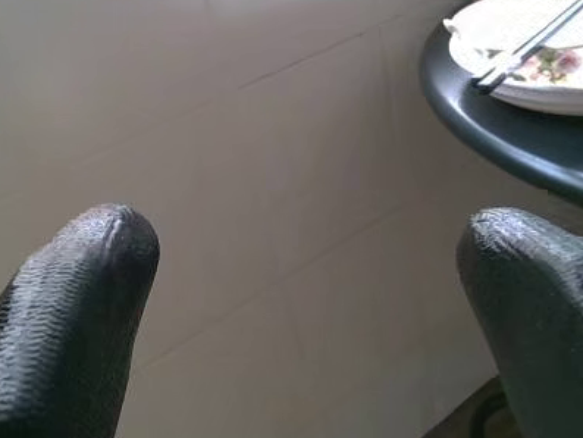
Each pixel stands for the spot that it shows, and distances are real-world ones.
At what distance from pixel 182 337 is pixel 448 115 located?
336 mm

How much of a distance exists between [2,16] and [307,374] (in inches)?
20.94

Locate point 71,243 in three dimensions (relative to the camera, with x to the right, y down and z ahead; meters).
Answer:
(-0.030, 0.003, 0.081)

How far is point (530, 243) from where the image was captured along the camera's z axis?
8.6cm

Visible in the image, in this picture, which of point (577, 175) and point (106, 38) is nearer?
point (577, 175)

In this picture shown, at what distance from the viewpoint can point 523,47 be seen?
1.141 ft

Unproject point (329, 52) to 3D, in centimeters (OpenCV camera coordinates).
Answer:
(3.7, -16.3, 57.3)

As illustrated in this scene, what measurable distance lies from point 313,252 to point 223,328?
0.127m

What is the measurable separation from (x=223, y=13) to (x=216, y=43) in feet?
0.084

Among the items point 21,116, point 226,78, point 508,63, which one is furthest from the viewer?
point 226,78

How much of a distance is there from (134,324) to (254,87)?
1.530 feet

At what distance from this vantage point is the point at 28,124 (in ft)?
1.431

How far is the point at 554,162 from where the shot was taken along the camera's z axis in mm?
358

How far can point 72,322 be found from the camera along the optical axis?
0.226 feet

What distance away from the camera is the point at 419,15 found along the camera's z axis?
621mm

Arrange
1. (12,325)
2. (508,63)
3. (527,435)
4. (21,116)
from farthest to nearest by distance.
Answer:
(21,116)
(508,63)
(527,435)
(12,325)

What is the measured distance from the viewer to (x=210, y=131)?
0.530m

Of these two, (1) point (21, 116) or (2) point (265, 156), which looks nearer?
(1) point (21, 116)

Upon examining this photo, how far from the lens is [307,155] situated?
605 mm

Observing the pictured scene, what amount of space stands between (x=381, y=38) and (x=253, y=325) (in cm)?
33.1

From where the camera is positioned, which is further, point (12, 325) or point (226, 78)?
point (226, 78)

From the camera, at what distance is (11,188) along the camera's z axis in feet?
1.468

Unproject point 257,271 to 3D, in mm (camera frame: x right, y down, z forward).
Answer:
(-36, 53, 628)
